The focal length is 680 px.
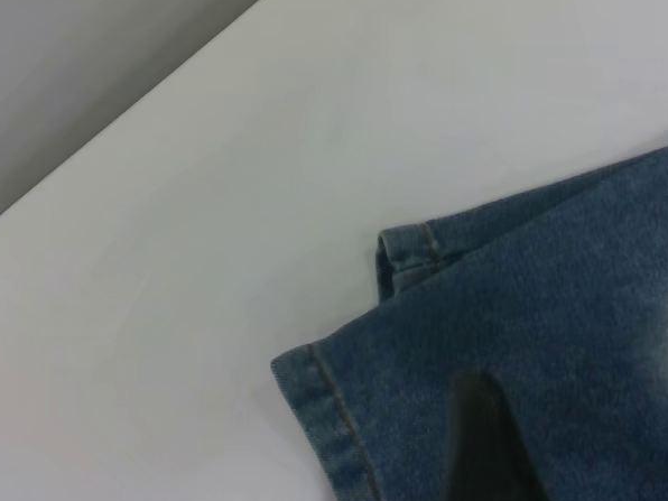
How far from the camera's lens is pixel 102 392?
282 millimetres

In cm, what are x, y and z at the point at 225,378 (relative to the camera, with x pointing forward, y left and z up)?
(26.9, 4.2, -5.0)

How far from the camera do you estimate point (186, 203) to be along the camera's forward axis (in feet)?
0.983

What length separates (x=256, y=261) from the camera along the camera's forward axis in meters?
0.282

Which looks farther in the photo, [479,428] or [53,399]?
[53,399]

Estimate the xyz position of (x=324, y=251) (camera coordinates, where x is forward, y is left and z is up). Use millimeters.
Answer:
(274, 4, 0)

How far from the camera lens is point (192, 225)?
295 millimetres

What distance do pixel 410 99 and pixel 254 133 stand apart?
6.9 cm

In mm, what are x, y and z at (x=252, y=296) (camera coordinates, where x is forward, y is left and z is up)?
(277, 33, -19)

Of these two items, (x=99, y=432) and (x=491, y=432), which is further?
(x=99, y=432)

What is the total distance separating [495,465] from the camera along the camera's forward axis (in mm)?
93

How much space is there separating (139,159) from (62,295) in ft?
0.226

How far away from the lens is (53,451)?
279 mm

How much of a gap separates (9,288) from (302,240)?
0.137 m

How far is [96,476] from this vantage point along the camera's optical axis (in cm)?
26.9

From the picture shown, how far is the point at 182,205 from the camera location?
30.0 cm

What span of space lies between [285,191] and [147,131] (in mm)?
77

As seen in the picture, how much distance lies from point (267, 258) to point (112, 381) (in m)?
0.081

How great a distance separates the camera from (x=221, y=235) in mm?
290

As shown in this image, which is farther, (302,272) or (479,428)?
(302,272)

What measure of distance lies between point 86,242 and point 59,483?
10.2cm
